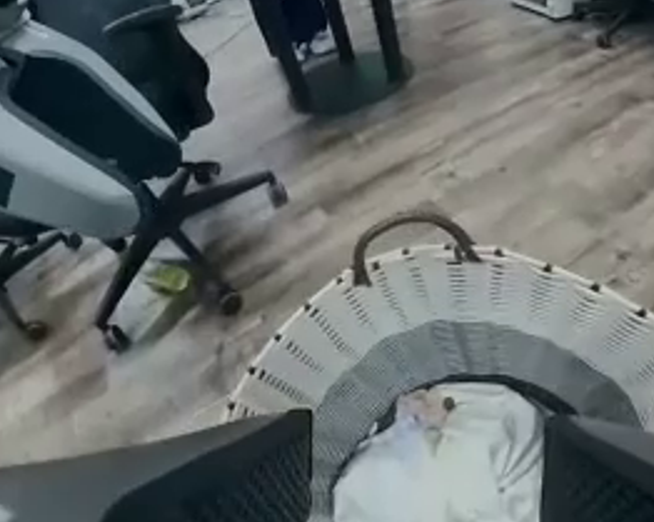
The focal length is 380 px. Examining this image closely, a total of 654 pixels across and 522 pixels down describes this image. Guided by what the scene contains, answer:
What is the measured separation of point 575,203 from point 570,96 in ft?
1.76

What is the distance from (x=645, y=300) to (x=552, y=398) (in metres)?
0.36

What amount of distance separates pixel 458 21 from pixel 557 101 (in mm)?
969

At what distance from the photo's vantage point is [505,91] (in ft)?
3.79

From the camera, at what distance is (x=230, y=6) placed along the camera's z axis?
3470 millimetres

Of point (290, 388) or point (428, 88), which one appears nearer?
point (290, 388)

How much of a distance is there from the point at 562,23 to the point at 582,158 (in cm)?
108.1

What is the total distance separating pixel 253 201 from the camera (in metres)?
1.23

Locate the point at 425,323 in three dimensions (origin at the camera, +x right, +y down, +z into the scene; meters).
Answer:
(0.121, 0.080, 0.460)

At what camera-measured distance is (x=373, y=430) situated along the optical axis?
53.5 cm

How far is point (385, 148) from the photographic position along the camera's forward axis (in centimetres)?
116.3

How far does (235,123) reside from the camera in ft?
5.37

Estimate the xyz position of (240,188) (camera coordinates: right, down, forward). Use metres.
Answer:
(-0.260, -0.211, 1.140)

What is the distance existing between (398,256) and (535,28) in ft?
5.71

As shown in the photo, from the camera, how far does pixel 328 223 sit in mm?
1041

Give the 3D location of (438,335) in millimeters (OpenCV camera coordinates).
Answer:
(142, 101, 478)

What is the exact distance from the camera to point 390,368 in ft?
1.67

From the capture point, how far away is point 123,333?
1.07 meters

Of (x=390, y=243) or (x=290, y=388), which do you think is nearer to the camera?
(x=290, y=388)

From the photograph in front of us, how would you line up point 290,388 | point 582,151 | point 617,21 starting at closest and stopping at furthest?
point 290,388 → point 582,151 → point 617,21

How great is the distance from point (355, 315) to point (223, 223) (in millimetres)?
883

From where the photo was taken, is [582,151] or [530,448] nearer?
[530,448]

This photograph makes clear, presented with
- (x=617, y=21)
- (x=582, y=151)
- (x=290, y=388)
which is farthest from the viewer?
(x=617, y=21)
